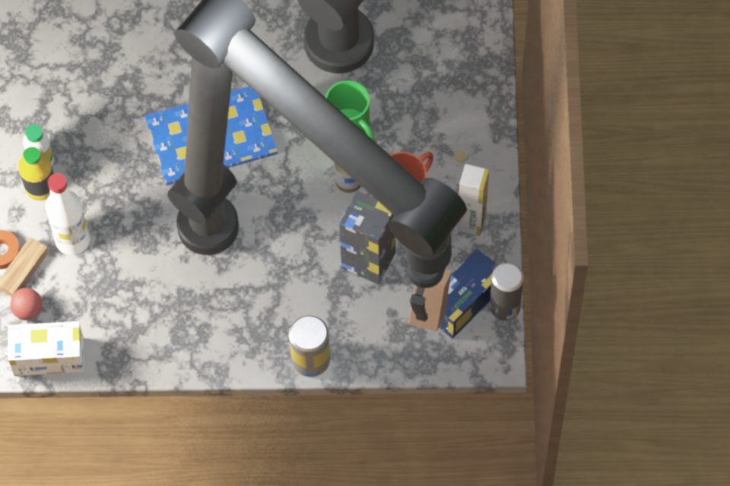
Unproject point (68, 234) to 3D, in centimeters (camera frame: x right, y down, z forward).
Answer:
(-50.8, -1.5, 451.6)

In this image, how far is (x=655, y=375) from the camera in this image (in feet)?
16.997

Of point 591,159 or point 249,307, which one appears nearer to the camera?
point 249,307

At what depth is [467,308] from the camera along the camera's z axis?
175.65 inches

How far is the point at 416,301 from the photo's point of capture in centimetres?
405.7

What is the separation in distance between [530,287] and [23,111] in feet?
3.697

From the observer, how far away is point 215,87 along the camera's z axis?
3994mm

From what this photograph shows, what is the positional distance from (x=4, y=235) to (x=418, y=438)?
3.262 ft

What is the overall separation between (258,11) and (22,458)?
102.2 centimetres

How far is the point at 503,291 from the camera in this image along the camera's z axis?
14.481ft

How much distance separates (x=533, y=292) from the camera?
5133 mm

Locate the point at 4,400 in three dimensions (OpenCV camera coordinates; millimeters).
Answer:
(-710, 310, 5175)

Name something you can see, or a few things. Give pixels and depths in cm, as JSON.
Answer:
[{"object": "bottle", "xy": [66, 217], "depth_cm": 446.2}, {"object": "ball", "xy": [26, 304], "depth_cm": 449.6}]

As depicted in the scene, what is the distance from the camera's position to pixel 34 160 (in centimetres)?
452.7

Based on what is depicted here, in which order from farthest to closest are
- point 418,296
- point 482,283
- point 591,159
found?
point 591,159, point 482,283, point 418,296

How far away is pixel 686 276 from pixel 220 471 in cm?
101.0

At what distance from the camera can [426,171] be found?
14.899 feet

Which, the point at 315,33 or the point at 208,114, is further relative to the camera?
the point at 315,33
